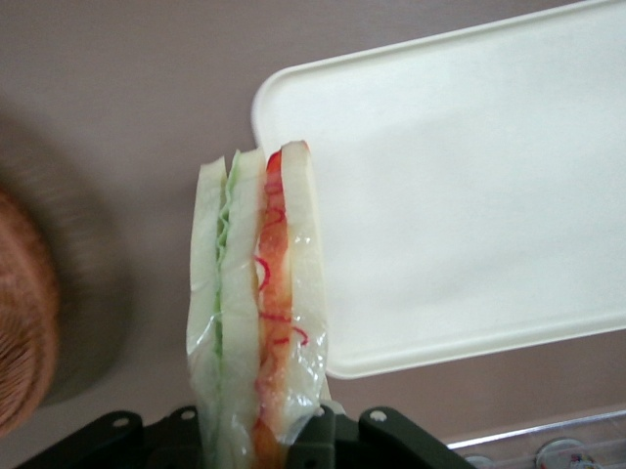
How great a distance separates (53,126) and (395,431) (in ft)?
1.045

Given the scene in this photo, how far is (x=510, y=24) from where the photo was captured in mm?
266

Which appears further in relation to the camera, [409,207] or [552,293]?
[552,293]

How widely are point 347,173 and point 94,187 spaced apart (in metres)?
0.202

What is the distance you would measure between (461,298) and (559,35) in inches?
8.38

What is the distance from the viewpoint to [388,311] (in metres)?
0.337

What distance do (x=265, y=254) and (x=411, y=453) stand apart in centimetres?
7.7

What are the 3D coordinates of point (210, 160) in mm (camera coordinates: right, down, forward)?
(-82, -62, 296)

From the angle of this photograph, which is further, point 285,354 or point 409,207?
point 409,207

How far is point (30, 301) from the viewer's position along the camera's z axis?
0.883 feet

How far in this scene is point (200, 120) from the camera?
287mm

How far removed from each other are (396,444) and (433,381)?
0.963 ft

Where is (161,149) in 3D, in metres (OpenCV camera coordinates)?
(-0.119, -0.070, 0.293)

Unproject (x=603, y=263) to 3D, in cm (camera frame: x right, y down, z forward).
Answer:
(24.8, 2.1, 32.5)

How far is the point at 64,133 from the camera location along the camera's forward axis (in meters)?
0.288

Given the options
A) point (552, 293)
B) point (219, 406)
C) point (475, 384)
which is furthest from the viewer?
point (475, 384)

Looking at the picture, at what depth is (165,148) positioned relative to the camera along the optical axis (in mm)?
293

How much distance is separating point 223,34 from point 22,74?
15.0 cm

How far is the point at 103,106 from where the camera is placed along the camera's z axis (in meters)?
0.283

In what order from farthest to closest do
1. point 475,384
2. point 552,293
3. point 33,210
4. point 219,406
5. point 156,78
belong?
point 475,384 → point 552,293 → point 33,210 → point 156,78 → point 219,406

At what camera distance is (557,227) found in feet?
1.030

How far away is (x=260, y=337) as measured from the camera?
12.3cm
